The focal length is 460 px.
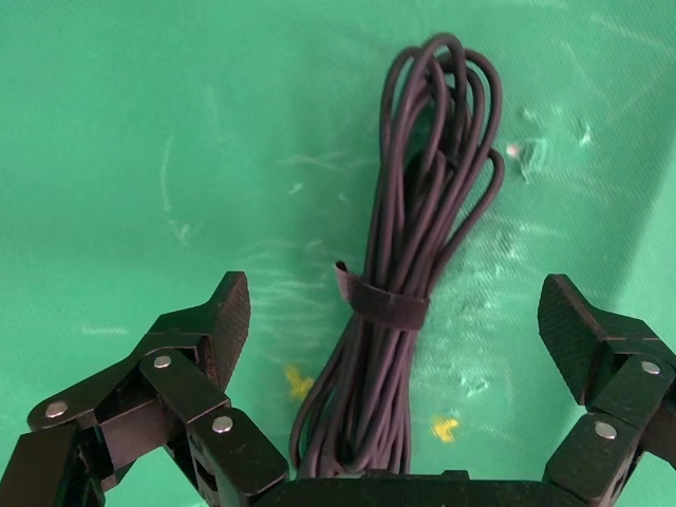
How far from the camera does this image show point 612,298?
16.4 centimetres

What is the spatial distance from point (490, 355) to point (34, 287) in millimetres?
185

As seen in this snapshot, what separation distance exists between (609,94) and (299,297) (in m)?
0.134

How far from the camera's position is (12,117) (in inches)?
7.21

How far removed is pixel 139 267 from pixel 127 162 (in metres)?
0.041

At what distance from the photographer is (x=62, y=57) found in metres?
0.177

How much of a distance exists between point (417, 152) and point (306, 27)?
0.061 meters

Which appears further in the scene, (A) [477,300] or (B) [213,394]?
(A) [477,300]

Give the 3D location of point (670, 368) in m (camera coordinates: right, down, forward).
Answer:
(0.075, 0.026, 0.098)

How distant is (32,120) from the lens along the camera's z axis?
183 millimetres

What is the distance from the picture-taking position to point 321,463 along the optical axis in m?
0.162

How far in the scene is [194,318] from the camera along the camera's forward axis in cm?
12.8

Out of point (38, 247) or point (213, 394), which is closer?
point (213, 394)

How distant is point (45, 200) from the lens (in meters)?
0.187

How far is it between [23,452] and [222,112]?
12.6cm

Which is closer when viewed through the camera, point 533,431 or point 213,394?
point 213,394

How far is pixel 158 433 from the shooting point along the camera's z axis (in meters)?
0.108

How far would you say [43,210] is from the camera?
188mm

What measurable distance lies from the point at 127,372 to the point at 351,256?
0.300 ft

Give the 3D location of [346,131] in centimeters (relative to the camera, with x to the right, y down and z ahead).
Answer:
(0.4, -4.5, 16.9)

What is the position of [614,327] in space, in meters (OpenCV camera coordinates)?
(0.074, 0.020, 0.117)
